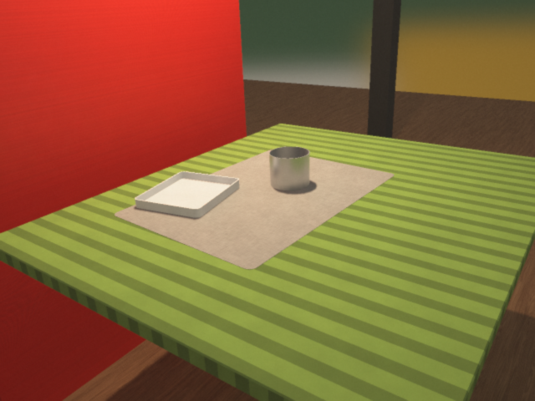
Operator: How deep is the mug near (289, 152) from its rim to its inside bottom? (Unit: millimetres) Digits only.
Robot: 76
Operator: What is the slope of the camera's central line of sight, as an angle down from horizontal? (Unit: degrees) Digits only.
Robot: 23
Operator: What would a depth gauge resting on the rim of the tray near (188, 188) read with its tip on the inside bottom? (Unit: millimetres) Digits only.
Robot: 18
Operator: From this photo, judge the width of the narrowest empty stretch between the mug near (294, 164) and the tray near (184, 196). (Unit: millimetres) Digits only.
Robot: 76
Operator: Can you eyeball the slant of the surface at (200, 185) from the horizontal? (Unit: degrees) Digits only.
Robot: 0
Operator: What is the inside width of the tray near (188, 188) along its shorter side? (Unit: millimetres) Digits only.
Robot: 165
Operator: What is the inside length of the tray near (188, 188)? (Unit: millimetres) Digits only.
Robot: 189
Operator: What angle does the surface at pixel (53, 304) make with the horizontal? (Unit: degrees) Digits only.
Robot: 90
